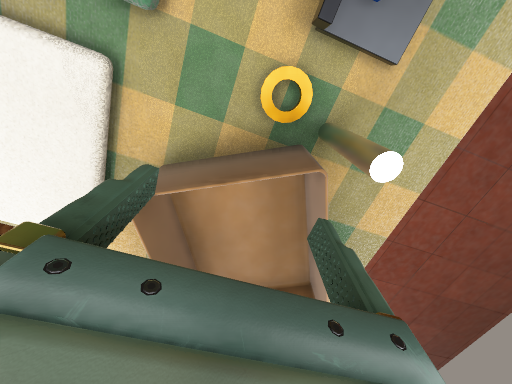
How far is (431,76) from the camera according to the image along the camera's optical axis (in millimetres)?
343

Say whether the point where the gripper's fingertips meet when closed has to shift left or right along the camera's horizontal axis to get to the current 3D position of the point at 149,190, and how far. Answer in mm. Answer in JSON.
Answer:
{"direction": "left", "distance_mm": 52}

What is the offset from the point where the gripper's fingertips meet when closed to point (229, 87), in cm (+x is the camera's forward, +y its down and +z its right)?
(19.1, -17.2, -3.0)

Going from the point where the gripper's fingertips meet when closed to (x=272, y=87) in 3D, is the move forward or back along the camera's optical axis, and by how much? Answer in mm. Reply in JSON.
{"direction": "forward", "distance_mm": 180}

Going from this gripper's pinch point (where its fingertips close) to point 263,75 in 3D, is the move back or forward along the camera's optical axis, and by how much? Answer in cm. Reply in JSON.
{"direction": "forward", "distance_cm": 18.5}

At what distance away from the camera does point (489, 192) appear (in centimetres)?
132.4

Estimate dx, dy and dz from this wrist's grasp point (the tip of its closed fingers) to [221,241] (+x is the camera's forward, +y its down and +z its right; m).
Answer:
(0.314, 0.095, -0.061)

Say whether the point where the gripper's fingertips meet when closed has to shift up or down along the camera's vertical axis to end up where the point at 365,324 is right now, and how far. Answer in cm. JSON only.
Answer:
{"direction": "down", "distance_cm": 3.0}

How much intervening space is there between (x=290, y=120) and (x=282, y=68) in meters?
0.074

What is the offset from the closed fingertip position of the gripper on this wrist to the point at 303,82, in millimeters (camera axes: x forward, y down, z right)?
(178, -173, 82)

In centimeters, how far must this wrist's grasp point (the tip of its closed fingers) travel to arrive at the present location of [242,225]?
30.4

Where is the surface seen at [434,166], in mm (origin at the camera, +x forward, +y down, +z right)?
(408, -47, 329)

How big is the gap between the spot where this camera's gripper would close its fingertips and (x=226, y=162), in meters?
0.205

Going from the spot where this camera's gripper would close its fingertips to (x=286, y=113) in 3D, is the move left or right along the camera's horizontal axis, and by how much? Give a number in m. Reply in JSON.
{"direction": "right", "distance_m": 0.059}

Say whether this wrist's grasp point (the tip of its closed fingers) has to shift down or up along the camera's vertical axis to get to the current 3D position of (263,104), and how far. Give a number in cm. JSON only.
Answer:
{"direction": "up", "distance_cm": 14.5}

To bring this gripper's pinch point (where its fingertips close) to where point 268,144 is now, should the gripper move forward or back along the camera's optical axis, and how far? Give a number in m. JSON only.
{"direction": "forward", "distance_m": 0.231}

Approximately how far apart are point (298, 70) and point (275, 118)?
0.074m

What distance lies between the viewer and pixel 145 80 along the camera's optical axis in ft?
1.103

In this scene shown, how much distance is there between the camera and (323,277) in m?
0.128

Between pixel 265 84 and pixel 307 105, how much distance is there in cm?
7.2
